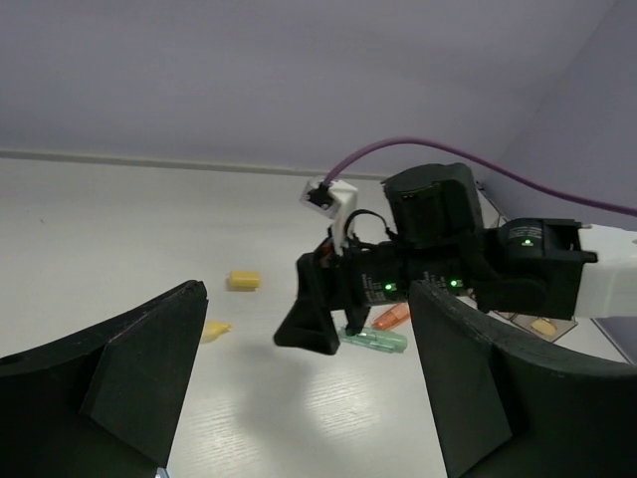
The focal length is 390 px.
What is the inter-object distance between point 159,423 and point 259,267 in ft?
1.550

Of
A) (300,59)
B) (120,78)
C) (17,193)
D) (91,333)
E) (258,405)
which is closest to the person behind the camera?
(91,333)

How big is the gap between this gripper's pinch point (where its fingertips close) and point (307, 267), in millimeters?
195

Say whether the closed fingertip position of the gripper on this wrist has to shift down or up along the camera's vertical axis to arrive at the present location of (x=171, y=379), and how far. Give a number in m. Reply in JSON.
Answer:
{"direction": "down", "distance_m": 0.025}

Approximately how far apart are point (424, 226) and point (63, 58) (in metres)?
0.563

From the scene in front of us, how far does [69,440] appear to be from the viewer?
0.072m

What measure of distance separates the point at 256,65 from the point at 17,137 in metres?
0.391

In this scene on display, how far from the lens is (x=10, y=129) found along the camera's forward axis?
1.940 feet

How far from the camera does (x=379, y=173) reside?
2.967 feet

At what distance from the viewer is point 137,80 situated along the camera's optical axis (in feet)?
1.957

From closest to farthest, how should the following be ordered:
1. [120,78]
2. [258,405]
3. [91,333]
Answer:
[91,333] < [258,405] < [120,78]

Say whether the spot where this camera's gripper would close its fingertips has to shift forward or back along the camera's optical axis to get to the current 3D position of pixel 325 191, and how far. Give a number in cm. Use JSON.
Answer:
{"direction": "forward", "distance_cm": 20.6}

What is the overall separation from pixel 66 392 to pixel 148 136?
68.4 centimetres

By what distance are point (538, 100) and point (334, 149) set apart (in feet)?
1.644

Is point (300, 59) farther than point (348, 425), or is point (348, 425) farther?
point (300, 59)

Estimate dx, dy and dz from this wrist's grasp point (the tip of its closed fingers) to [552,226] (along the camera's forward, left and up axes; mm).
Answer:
(163, -193, 31)

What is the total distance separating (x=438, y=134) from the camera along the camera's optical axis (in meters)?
0.880

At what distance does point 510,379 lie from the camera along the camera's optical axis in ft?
0.234

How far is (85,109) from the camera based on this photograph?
1.978 feet

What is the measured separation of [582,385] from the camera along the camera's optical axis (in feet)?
0.167

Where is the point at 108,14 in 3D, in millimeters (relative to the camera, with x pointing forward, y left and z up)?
(524, 289, 313)

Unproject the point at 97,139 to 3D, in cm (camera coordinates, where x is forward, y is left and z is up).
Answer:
(64.4, 37.4, 17.5)

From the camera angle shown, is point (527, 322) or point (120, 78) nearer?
point (120, 78)

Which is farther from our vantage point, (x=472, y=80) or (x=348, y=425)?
(x=472, y=80)

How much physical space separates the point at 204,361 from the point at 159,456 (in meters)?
0.362

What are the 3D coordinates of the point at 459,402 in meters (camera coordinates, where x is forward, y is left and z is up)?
(0.099, -0.035, -0.040)

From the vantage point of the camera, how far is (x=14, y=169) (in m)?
0.560
